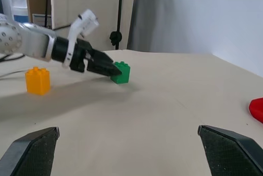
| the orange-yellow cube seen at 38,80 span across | 4.0 centimetres |
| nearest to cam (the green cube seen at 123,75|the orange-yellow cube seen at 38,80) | the orange-yellow cube |
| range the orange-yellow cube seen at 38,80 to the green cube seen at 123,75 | 17.9 centimetres |
